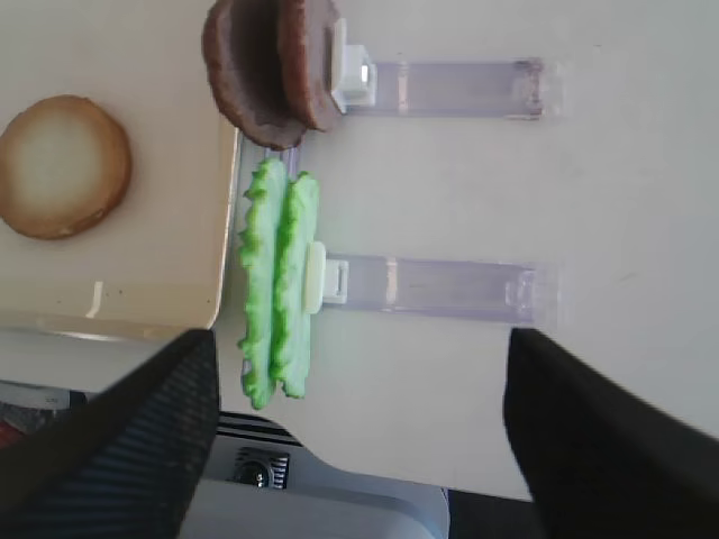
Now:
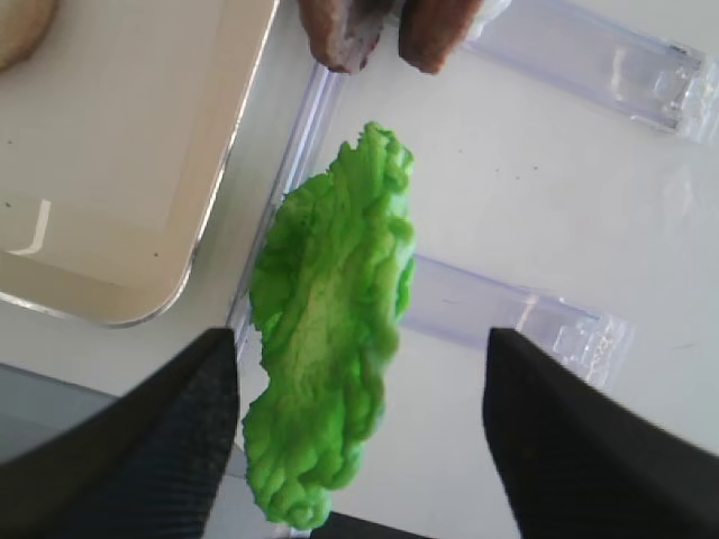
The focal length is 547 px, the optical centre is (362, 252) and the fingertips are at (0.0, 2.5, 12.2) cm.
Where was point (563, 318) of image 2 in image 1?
[506, 276]
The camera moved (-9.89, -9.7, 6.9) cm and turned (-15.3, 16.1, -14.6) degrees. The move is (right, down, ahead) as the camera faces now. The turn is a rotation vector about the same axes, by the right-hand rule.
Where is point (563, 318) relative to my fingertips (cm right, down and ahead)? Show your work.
In image 1: (506, 276)
Lens distortion: small
With the camera's turn undone = (506, 276) rotated by (15.3, -16.1, 14.6) degrees = (359, 146)
Disparity in x = 359 - 563 = -204 px
Pixels from centre = 359 - 362 = -3 px
Depth = (focal length * move right - pixels from centre * move ahead) / disparity = (547 * (-9.89) - (-3) * 6.9) / (-204) = (-5409.83 - (-20.7)) / (-204) = -5389.13 / (-204) = 26.4 cm
Right of the camera = (x - centre x) * depth / focal length = (563 - 362) * 26.4 / 547 = 9.7 cm
Down from the camera = (y - centre y) * depth / focal length = (318 - 252) * 26.4 / 547 = 3.2 cm
From the fingertips = (right, down, depth) - fingertips = (9.7, 3.2, 26.4) - (0.0, 2.5, 12.2) = (9.7, 0.7, 14.2) cm
Between the fingers? no
